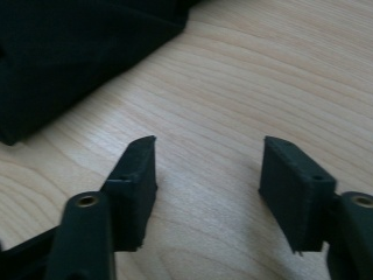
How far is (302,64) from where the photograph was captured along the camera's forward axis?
0.527 feet

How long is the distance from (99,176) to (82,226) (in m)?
0.081

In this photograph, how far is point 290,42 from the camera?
172 mm

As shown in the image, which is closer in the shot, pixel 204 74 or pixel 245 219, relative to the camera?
pixel 245 219

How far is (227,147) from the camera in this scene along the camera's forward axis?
135mm

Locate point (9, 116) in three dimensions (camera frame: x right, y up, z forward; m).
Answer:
(-0.102, 0.014, 0.145)

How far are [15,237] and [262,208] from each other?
0.119m

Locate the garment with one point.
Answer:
(29, 64)

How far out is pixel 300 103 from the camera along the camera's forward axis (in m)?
0.146

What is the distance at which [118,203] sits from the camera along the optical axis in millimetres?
69

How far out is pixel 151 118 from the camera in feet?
0.487

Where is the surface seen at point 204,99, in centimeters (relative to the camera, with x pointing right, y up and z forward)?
(1.1, 2.4, 15.1)

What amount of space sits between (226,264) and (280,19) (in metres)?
0.169

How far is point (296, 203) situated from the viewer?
7.1 centimetres

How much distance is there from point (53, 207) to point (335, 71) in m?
0.180

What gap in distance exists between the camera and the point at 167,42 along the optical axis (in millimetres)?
179

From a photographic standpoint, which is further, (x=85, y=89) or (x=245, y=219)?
(x=85, y=89)
